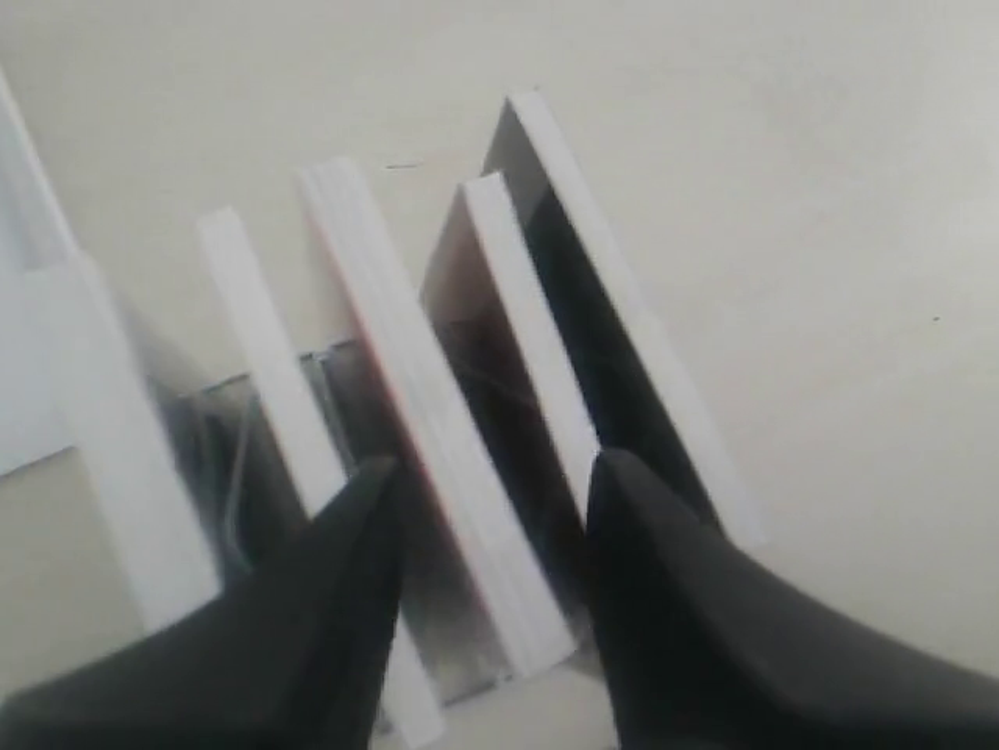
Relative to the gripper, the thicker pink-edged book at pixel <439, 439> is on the left.
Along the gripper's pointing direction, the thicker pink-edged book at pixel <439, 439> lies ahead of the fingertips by 70 mm.
